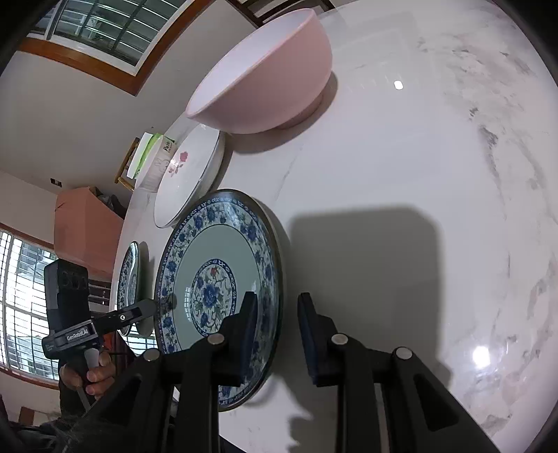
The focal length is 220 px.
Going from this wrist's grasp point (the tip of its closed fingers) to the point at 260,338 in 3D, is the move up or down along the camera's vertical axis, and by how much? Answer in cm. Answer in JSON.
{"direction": "down", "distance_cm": 2.2}

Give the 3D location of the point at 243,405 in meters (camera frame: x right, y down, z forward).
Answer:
(-0.026, 0.131, 0.133)

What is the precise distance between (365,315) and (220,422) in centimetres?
16.6

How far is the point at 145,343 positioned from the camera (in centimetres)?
28.0

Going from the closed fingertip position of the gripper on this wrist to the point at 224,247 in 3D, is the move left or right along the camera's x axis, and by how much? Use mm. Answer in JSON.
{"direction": "left", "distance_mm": 46}

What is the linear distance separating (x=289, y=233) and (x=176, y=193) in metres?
0.249

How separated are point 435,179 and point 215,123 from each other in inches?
6.38

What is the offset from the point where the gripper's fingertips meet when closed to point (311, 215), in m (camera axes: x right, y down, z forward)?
(0.024, -0.055, 0.015)

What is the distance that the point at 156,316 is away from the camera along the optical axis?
219mm

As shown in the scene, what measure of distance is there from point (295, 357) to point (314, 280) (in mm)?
51

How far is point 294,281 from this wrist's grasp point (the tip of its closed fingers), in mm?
18

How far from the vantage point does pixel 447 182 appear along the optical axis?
0.089 meters

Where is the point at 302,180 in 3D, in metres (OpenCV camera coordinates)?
(0.021, -0.046, 0.158)

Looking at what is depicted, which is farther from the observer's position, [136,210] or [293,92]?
[136,210]

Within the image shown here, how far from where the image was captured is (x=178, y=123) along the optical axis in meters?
0.560

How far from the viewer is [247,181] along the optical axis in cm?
20.3

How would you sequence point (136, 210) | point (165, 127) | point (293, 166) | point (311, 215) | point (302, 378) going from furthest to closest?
point (165, 127) → point (136, 210) → point (293, 166) → point (311, 215) → point (302, 378)

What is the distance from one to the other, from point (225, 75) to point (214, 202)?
0.153 m

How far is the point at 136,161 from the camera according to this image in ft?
1.503

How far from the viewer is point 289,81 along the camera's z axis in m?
0.111

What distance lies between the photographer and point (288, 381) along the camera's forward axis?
0.119 m

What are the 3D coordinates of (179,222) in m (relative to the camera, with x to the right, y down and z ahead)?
(-0.110, -0.022, 0.229)

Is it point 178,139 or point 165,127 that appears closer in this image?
point 178,139

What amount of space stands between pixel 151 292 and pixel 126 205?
2651 millimetres

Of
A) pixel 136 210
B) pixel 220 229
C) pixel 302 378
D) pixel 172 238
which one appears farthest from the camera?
pixel 136 210

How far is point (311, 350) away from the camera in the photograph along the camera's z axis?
7.5 centimetres

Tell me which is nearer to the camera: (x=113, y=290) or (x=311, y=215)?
(x=311, y=215)
